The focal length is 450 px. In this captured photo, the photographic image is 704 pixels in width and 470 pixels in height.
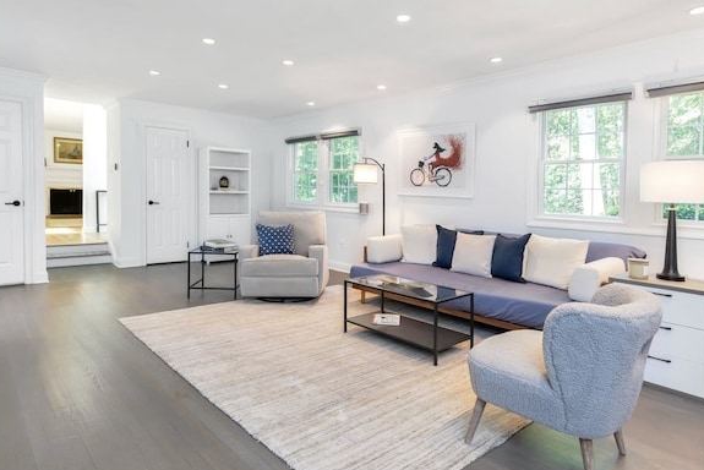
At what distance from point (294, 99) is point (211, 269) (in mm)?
2724

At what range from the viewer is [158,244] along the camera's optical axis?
710cm

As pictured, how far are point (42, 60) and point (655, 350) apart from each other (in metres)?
5.97

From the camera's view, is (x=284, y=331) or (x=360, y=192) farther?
(x=360, y=192)

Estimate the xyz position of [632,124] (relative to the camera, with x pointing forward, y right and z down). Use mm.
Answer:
(3766, 2337, -922)

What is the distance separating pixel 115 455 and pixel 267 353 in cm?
136

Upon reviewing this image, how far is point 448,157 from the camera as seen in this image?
520 cm

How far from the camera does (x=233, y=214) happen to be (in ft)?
25.4

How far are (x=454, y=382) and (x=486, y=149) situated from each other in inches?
113

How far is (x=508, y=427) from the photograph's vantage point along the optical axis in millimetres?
2258

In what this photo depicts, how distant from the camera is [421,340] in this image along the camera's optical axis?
3.23m

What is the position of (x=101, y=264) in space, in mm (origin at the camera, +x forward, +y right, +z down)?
(7008, -3847, 462)

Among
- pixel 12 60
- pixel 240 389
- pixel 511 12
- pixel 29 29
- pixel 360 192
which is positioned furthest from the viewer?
pixel 360 192

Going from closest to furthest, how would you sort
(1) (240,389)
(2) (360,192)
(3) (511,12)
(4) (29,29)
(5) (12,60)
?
(1) (240,389), (3) (511,12), (4) (29,29), (5) (12,60), (2) (360,192)

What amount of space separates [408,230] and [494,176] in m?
1.07

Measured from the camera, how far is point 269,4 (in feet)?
10.3

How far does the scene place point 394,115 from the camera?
19.2 ft

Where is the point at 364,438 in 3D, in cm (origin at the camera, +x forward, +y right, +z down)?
(215, 6, 97)

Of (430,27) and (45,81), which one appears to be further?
(45,81)

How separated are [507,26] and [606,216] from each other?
74.1 inches

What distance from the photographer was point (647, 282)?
2885 millimetres

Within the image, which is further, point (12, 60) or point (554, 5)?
point (12, 60)

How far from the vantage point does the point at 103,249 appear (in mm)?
7412
